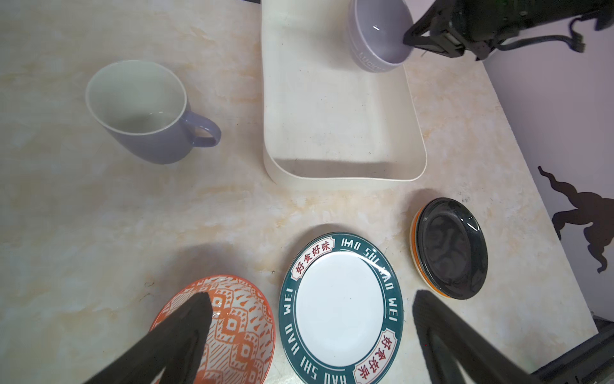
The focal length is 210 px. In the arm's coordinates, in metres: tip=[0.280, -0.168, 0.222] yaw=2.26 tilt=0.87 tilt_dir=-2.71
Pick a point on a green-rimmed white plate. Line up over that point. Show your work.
Green-rimmed white plate: at (340, 299)
Going straight down, the gripper lands at: (261, 284)
Offset right in the image ≈ 0.113 m
Offset up in the image ≈ -0.020 m
Image right, in the arm's axes = (cos(yaw), sin(yaw)) = (cos(2.26), sin(2.26)) = (-0.636, 0.772)
Image up, in the arm's axes = (-sin(yaw), cos(yaw)) = (-0.772, -0.636)
Move = offset right × image right + offset up × image up = 0.113 × (-0.636, 0.772) + (-0.020) × (-0.772, -0.636) = (-0.056, 0.100) m
Target = tip + move = (0.280, -0.168) + (-0.056, 0.100) = (0.224, -0.068) m
Distance to move = √((-0.056)² + 0.100²) = 0.115 m
Lined up before moving (within 0.02 m)? 0.115 ≥ 0.02, so no
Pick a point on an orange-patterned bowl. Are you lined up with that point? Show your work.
Orange-patterned bowl: at (240, 346)
Going straight down, the gripper lands at: (261, 284)
Offset right in the image ≈ -0.021 m
Offset up in the image ≈ -0.062 m
Image right, in the arm's axes = (cos(yaw), sin(yaw)) = (cos(2.26), sin(2.26)) = (-0.636, 0.772)
Image up, in the arm's axes = (-sin(yaw), cos(yaw)) = (-0.772, -0.636)
Move = offset right × image right + offset up × image up = -0.021 × (-0.636, 0.772) + (-0.062) × (-0.772, -0.636) = (0.061, 0.023) m
Target = tip + move = (0.280, -0.168) + (0.061, 0.023) = (0.341, -0.145) m
Distance to move = √(0.061² + 0.023²) = 0.065 m
Lined up (within 0.02 m)? 0.065 ≥ 0.02, so no
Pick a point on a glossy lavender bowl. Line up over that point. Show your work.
Glossy lavender bowl: at (380, 21)
Going straight down, the gripper lands at: (261, 284)
Offset right in the image ≈ 0.151 m
Offset up in the image ≈ 0.368 m
Image right, in the arm's axes = (cos(yaw), sin(yaw)) = (cos(2.26), sin(2.26)) = (-0.636, 0.772)
Image up, in the arm's axes = (-sin(yaw), cos(yaw)) = (-0.772, -0.636)
Move = offset right × image right + offset up × image up = 0.151 × (-0.636, 0.772) + 0.368 × (-0.772, -0.636) = (-0.380, -0.117) m
Target = tip + move = (0.280, -0.168) + (-0.380, -0.117) = (-0.100, -0.285) m
Distance to move = √((-0.380)² + (-0.117)²) = 0.398 m
Lined up before moving (within 0.02 m)? 0.398 ≥ 0.02, so no
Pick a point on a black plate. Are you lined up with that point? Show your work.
Black plate: at (452, 255)
Going straight down, the gripper lands at: (261, 284)
Offset right in the image ≈ 0.317 m
Offset up in the image ≈ 0.038 m
Image right, in the arm's axes = (cos(yaw), sin(yaw)) = (cos(2.26), sin(2.26)) = (-0.636, 0.772)
Image up, in the arm's axes = (-sin(yaw), cos(yaw)) = (-0.772, -0.636)
Move = offset right × image right + offset up × image up = 0.317 × (-0.636, 0.772) + 0.038 × (-0.772, -0.636) = (-0.231, 0.221) m
Target = tip + move = (0.280, -0.168) + (-0.231, 0.221) = (0.049, 0.053) m
Distance to move = √((-0.231)² + 0.221²) = 0.320 m
Lined up (within 0.02 m)? 0.320 ≥ 0.02, so no
